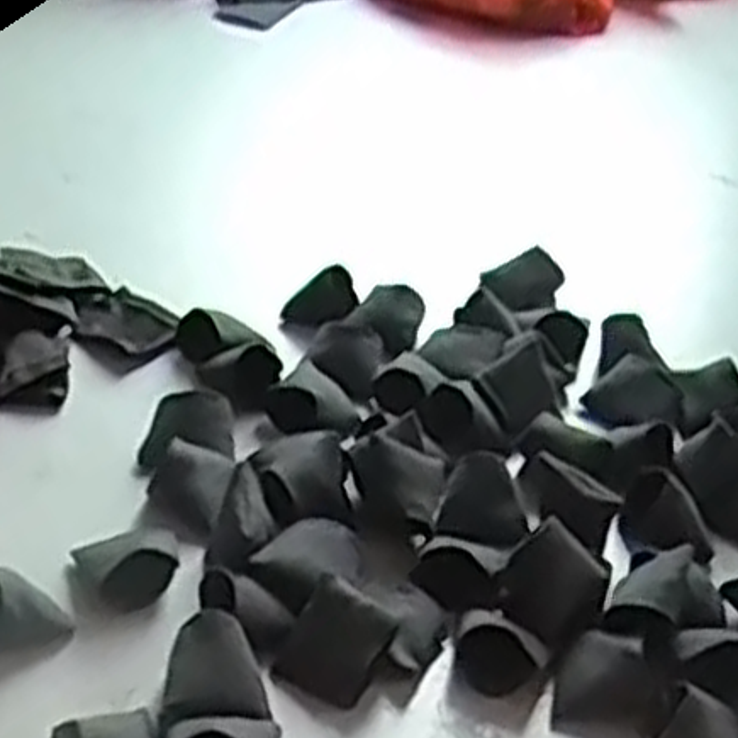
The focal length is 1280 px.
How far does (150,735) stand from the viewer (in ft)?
1.484

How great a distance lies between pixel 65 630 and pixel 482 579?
0.549ft

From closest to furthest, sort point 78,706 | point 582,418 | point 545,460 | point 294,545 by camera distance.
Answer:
1. point 78,706
2. point 294,545
3. point 545,460
4. point 582,418

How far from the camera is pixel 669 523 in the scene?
0.578 metres

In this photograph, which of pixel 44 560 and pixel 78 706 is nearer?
pixel 78 706

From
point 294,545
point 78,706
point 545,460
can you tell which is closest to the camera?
point 78,706

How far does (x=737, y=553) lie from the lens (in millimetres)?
571

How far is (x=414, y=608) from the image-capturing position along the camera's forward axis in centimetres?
51.5

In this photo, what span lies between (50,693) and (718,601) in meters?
0.275

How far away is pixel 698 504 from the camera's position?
58.3cm

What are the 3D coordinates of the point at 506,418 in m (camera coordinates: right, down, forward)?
(0.066, 0.024, 0.621)

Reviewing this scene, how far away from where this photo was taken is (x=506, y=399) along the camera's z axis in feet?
2.043

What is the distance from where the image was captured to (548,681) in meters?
0.505

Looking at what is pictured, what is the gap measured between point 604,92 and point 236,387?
54.7cm

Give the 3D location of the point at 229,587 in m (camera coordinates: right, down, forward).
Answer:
(-0.054, 0.085, 0.496)

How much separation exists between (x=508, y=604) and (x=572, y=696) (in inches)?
1.71

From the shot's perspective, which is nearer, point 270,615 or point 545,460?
point 270,615

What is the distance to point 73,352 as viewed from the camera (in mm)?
645

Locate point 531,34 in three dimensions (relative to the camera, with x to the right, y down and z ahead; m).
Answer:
(0.137, -0.280, 1.087)

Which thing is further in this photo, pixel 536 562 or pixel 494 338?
pixel 494 338

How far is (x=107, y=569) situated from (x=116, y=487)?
0.068 meters

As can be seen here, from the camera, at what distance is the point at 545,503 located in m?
0.579

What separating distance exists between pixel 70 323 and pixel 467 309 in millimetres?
209
